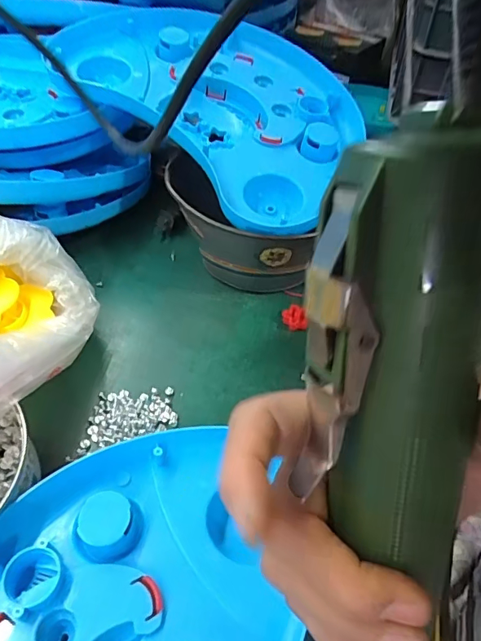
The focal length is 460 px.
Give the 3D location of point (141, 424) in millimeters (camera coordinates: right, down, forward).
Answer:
(-78, 82, 350)

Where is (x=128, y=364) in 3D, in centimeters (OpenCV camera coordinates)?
(-10.0, 4.0, 40.0)

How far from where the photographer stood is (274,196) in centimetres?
44.1

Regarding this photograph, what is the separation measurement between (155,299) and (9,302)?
0.441 ft

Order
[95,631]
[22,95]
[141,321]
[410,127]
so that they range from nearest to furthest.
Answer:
[95,631]
[141,321]
[22,95]
[410,127]

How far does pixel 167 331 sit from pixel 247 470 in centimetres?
30.7

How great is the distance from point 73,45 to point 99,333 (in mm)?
294

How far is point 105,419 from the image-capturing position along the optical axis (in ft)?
1.158

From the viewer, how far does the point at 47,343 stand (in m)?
0.335

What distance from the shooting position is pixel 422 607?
133mm

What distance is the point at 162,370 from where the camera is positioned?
39.4cm

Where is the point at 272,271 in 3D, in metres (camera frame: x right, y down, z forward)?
(0.030, -0.045, 0.441)

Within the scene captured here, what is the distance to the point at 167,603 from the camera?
23.9cm

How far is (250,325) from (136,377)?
4.84 inches

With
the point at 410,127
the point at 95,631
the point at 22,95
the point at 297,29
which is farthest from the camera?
the point at 297,29

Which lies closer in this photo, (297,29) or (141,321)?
(141,321)

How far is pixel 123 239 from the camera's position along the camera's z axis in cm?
52.4

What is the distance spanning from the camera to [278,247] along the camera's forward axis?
40.5 centimetres

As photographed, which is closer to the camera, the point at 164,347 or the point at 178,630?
the point at 178,630

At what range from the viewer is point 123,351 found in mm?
411

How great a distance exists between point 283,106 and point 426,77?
0.193 m

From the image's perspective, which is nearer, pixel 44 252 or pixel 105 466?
pixel 105 466

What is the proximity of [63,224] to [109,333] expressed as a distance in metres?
0.143
